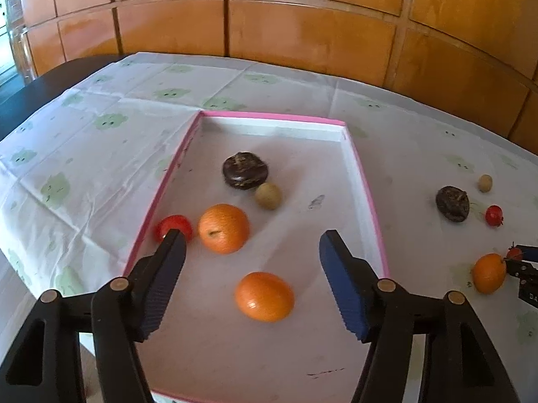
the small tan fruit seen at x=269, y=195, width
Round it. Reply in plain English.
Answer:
Close to 1 inch.
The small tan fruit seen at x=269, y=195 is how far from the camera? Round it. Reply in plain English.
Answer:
It's about 9 inches away.
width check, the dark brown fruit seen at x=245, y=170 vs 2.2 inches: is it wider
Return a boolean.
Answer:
False
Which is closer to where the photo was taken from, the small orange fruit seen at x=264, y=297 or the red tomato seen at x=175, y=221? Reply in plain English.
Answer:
The small orange fruit is nearer the lens.
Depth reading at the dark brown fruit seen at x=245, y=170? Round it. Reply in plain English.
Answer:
Approximately 10 inches.
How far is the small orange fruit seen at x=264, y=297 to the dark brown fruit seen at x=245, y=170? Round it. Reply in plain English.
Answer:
Approximately 5 inches.
